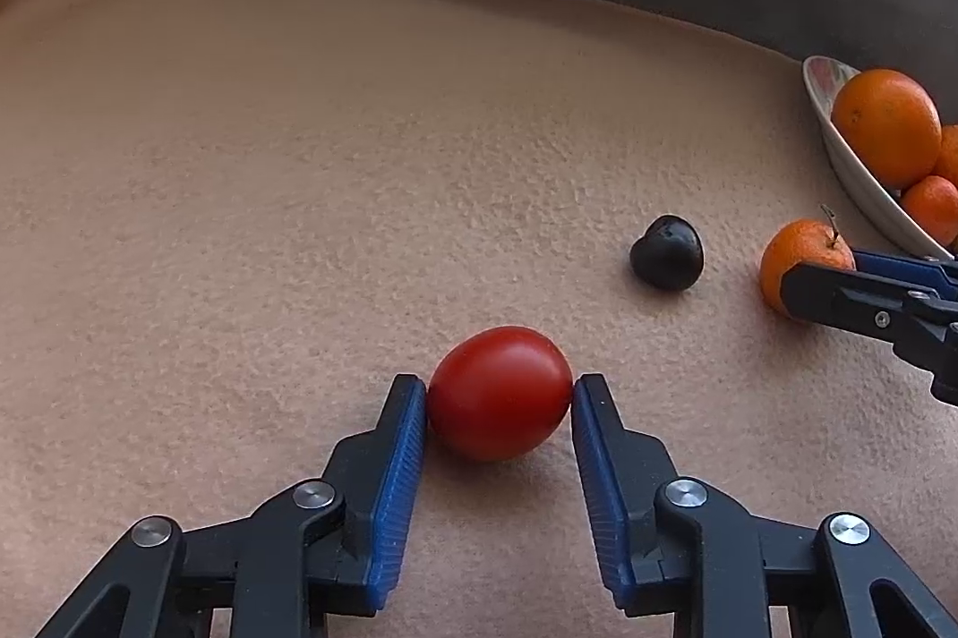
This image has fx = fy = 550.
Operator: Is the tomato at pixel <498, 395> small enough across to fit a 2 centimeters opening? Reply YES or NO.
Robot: NO
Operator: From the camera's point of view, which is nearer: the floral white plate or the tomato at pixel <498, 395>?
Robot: the tomato
